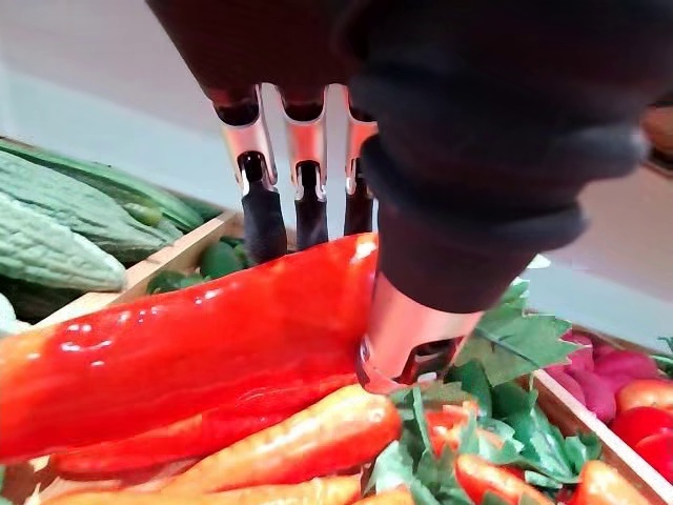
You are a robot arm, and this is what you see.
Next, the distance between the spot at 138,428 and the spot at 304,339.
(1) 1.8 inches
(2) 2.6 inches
2
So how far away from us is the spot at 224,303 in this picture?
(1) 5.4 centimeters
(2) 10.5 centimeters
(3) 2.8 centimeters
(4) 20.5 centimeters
2
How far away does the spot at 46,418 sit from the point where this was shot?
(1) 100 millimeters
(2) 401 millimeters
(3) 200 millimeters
1
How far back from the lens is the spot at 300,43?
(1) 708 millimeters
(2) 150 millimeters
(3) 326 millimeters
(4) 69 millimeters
4
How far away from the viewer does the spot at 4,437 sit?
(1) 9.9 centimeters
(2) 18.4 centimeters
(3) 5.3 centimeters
1
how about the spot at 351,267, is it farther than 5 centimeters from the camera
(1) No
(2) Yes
2
